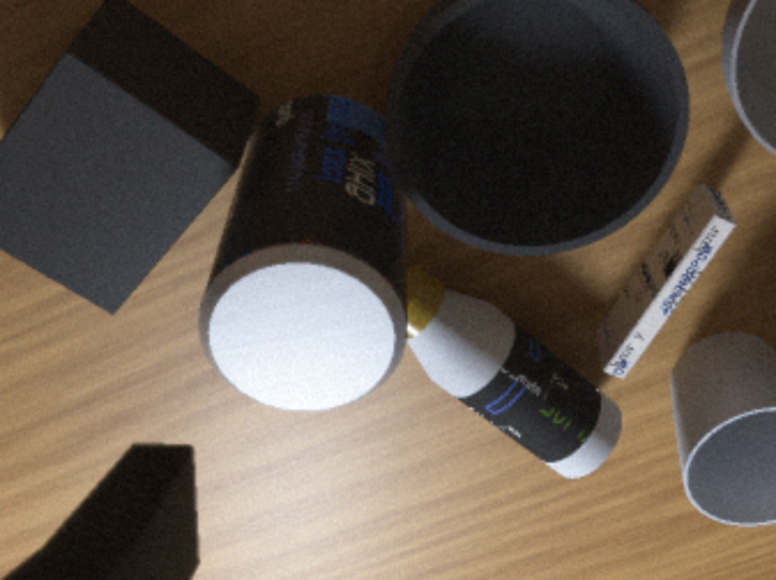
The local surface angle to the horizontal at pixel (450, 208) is 84°.
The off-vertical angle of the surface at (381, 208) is 0°.
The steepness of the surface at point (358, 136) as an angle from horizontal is 90°.
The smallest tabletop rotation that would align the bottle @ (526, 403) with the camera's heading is 49°.
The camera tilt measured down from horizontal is 56°.
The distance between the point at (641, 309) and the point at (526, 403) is 0.07 m.
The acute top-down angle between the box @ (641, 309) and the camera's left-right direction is 66°.
